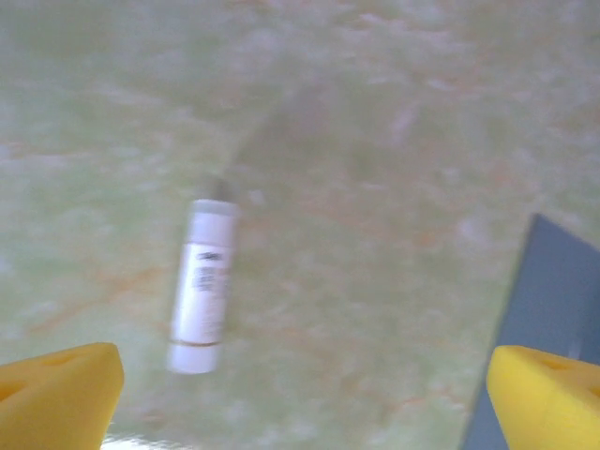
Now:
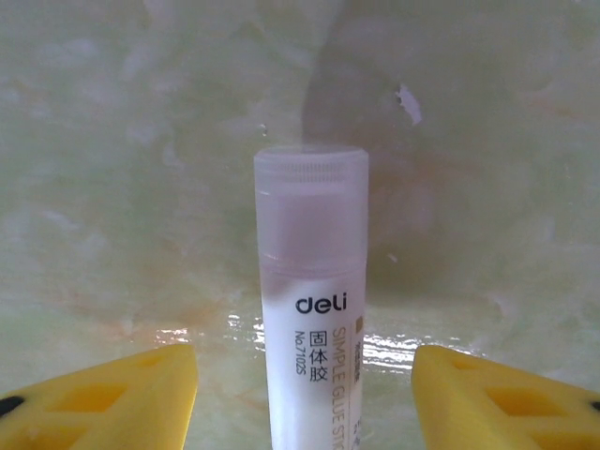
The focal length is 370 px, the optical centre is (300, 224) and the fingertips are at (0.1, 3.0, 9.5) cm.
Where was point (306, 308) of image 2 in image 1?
[206, 257]
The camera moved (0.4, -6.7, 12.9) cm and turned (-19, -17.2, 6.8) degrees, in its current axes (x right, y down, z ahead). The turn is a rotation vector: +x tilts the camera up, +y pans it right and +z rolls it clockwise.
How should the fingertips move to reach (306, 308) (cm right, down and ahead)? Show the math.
Match in image 1: (206, 257)
Lens distortion: small
Corrected for the turn = (206, 257) rotated by (19, 17.2, -6.8) degrees = (316, 137)
Parallax in y = 137 - 308 = -171 px
Pixels from centre = 137 - 224 = -87 px
Depth = (focal length · move down - pixels from centre · move ahead) / parallax = (370 · (-6.7) - (-87) · 12.9) / (-171) = (-2479 - (-1122.3)) / (-171) = -1356.7 / (-171) = 7.9 cm
Right of the camera = (x - centre x) · depth / focal length = (306 - 300) · 7.9 / 370 = 0.1 cm
Down from the camera = (y - centre y) · depth / focal length = (308 - 224) · 7.9 / 370 = 1.8 cm
From the fingertips = (right, down, depth) - fingertips = (0.1, 1.8, 7.9) - (0.1, 3.0, 9.5) = (0.0, -1.2, -1.6) cm
Between the fingers? maybe
